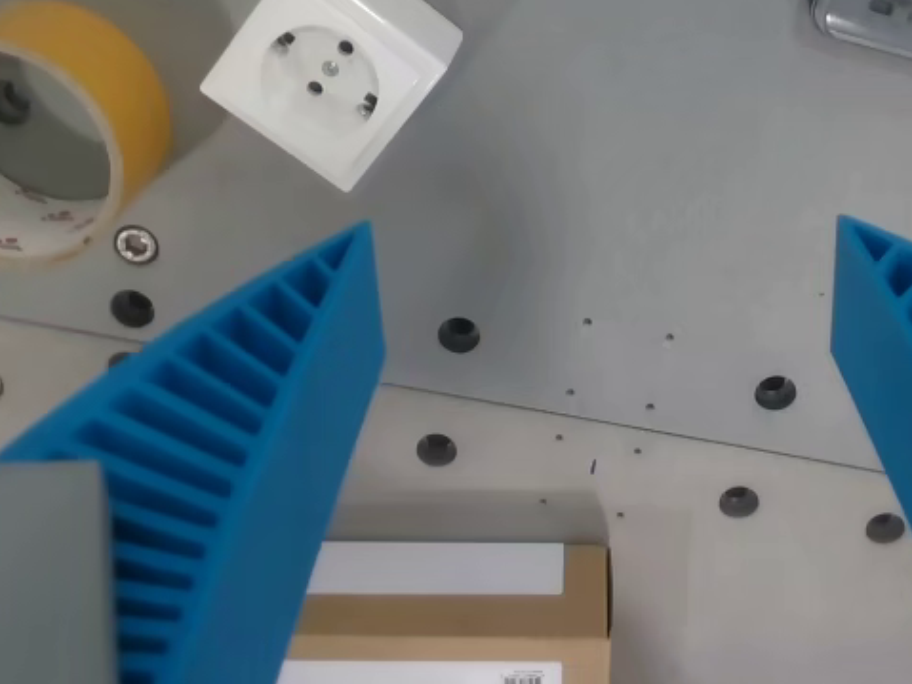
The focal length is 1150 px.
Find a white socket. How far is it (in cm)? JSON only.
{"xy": [339, 50], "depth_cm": 40.4}
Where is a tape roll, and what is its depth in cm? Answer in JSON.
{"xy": [103, 79], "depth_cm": 40.2}
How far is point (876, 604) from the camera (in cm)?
55.5
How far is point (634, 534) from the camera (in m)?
0.54
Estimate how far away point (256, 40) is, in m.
0.39
